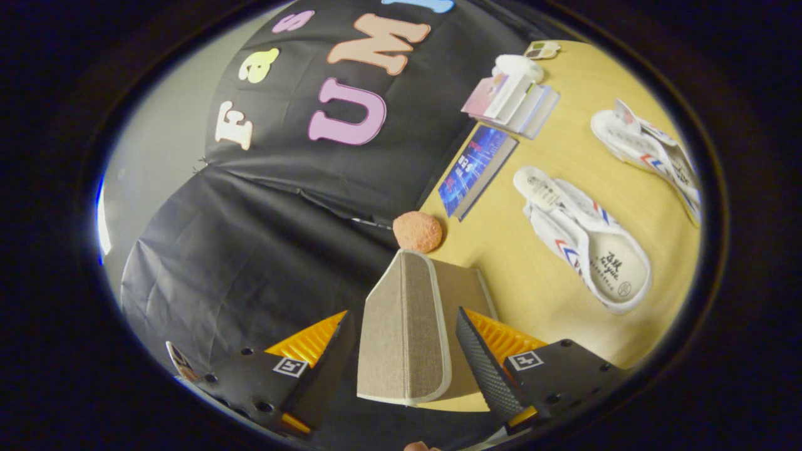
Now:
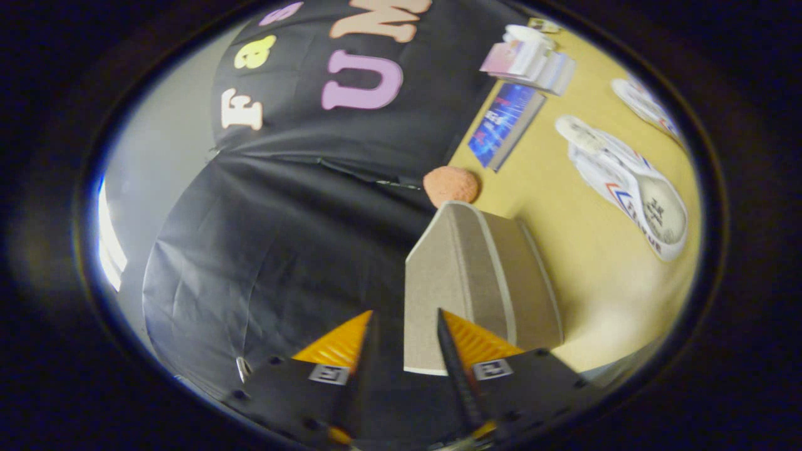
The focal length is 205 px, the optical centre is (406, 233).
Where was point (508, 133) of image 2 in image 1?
[474, 182]
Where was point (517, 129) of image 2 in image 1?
[484, 177]
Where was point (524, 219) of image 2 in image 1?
[481, 268]
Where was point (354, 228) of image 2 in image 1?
[322, 261]
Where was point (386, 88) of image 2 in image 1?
[369, 124]
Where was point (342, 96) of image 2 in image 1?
[327, 128]
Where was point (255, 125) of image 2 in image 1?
[244, 145]
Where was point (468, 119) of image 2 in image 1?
[446, 161]
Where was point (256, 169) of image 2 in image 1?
[238, 190]
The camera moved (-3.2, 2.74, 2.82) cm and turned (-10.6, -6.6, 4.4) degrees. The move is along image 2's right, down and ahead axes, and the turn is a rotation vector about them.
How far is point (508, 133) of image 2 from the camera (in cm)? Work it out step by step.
In image 1: (474, 182)
Lens distortion: too large to triangulate
Depth ~ 36.3 cm
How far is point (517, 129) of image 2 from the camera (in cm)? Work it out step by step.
In image 1: (484, 177)
Lens distortion: too large to triangulate
Depth ~ 34.8 cm
